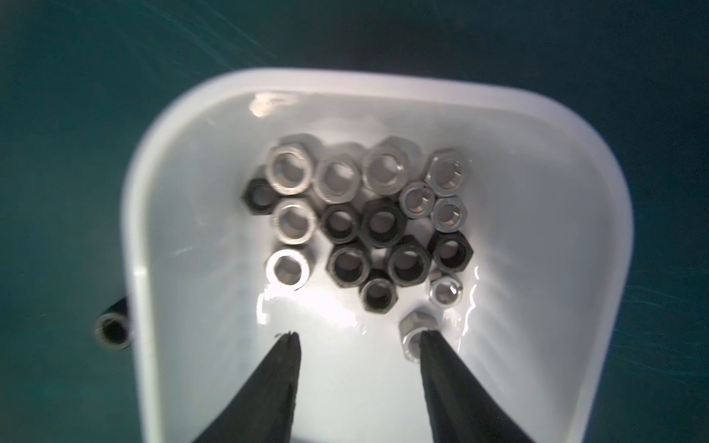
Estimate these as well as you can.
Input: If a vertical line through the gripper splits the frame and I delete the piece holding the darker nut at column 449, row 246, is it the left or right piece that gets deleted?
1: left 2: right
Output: 2
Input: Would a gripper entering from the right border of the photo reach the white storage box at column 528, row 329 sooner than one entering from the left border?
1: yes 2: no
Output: 1
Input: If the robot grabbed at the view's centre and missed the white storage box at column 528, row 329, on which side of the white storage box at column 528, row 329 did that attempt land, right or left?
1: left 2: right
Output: 1
